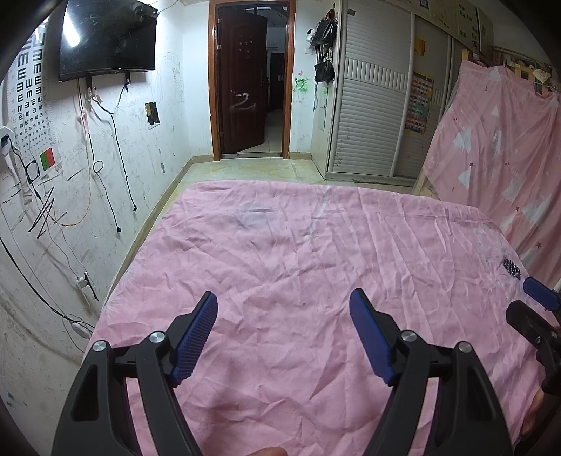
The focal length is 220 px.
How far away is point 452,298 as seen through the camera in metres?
0.16

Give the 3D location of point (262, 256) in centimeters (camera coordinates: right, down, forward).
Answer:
(-1.7, 1.6, 19.7)

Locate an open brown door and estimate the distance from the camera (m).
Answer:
(242,87), 2.092 m

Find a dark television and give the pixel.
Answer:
(106, 38)

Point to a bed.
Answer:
(280, 245)

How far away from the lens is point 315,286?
174 mm

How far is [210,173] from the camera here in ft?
6.88

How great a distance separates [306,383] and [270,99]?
3.25 m

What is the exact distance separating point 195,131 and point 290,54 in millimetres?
1357

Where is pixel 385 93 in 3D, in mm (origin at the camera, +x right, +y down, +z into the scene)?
(944, -1320, 1459)

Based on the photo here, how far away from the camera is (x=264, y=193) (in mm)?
279

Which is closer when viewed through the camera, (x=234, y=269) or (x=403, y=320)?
(x=403, y=320)

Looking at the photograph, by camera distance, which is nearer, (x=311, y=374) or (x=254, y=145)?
(x=311, y=374)

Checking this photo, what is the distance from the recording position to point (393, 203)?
0.28 metres

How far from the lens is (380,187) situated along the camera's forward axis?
6.563 ft

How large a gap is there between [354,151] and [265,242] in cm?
197.5

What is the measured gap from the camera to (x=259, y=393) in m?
0.11

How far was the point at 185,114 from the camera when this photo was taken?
6.380 ft

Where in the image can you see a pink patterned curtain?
(497, 147)

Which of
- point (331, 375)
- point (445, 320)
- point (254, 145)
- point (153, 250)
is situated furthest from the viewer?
point (254, 145)

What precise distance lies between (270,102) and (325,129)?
1.37 meters
